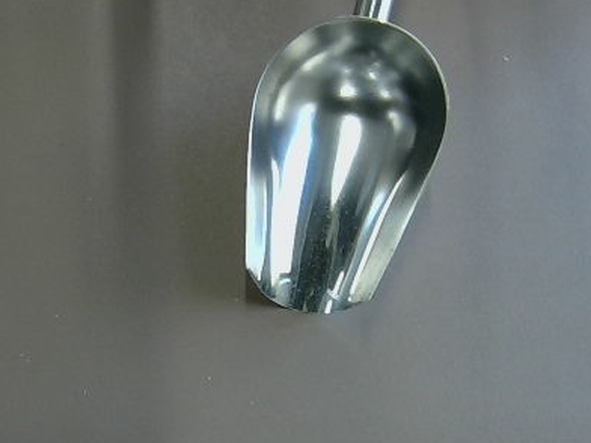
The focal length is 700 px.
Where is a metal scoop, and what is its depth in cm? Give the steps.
Position in the image: (344, 223)
Edge pixels: (251, 120), (441, 143)
Apparent size = √((441 − 251)² + (143 − 120)²) = 191 px
True size ≈ 9.7 cm
Depth = focal length × true size ÷ apparent size = 700 × 9.7 ÷ 191 = 35.5 cm
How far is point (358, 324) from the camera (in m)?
0.375
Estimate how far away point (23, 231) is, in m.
0.388
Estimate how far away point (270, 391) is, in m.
0.373
